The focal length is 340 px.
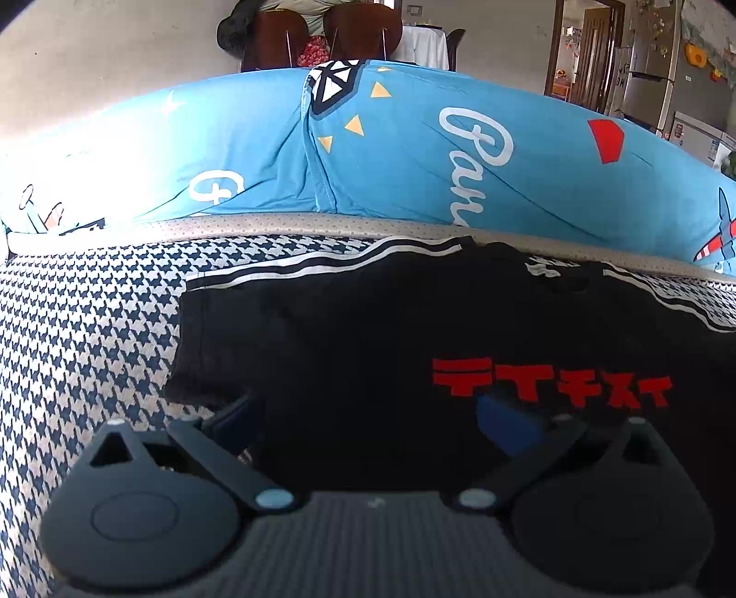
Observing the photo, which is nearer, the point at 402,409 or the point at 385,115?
the point at 402,409

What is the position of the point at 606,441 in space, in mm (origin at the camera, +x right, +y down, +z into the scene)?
(63, 34, 73)

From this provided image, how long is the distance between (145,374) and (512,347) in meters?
0.274

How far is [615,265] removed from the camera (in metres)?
0.331

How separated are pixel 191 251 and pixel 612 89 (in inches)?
127.05

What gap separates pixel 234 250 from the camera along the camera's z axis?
0.320m

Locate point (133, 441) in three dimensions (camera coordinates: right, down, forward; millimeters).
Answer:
(-63, 32, 69)

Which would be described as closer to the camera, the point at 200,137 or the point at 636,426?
the point at 636,426

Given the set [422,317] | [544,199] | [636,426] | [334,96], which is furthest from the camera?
[544,199]

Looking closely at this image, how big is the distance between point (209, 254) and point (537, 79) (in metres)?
4.081

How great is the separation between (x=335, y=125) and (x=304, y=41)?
1.423 metres

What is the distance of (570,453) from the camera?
2.88 inches

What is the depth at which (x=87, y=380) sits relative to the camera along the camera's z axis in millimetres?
204

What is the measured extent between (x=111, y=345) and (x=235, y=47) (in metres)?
1.674

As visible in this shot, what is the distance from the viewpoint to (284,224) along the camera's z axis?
33.9cm

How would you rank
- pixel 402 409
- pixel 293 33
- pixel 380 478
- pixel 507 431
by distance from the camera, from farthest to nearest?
pixel 293 33
pixel 402 409
pixel 380 478
pixel 507 431

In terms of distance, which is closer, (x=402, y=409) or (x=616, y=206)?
(x=402, y=409)

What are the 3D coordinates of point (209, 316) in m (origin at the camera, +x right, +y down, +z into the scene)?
(-0.128, -0.001, 0.244)

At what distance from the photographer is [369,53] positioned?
1193 mm

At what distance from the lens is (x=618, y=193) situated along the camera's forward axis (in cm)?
32.4

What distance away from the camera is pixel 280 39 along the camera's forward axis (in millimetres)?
1133

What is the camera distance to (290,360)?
22.1 centimetres

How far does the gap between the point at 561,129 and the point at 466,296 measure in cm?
24.1
